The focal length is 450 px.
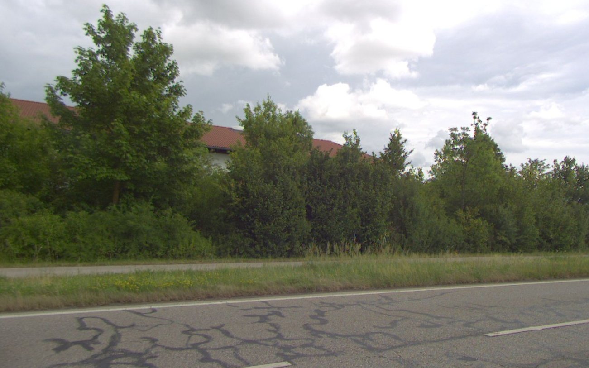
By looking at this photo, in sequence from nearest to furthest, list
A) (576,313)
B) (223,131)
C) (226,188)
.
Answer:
(576,313) < (226,188) < (223,131)

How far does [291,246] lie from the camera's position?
17.3 metres

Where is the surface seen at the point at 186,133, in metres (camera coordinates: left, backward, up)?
(3.96, -16.87, 1.76)

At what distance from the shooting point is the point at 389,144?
23361 mm

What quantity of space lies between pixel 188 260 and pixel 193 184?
7.30m

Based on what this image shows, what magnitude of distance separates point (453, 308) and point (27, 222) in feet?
40.5

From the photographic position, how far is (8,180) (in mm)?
16141

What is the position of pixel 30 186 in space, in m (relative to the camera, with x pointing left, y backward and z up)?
(10.09, -17.58, -0.11)

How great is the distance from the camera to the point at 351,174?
781 inches

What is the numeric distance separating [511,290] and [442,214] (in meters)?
13.4

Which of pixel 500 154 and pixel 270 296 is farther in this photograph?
pixel 500 154

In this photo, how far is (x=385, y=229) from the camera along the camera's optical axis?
65.5 feet

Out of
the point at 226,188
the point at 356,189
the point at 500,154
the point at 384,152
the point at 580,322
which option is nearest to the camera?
the point at 580,322

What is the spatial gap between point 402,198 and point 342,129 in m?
5.61

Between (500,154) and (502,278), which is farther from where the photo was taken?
(500,154)

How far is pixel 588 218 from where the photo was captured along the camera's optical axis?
2791 cm

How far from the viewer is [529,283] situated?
10.9 meters

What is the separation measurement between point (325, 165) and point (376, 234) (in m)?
3.62

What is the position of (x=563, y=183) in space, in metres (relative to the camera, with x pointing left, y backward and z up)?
(-16.44, -26.56, 0.06)

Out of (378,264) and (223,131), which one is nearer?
(378,264)

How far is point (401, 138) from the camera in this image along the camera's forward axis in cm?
2307

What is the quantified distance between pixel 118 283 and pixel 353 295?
425 centimetres

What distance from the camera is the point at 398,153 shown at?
23.8m
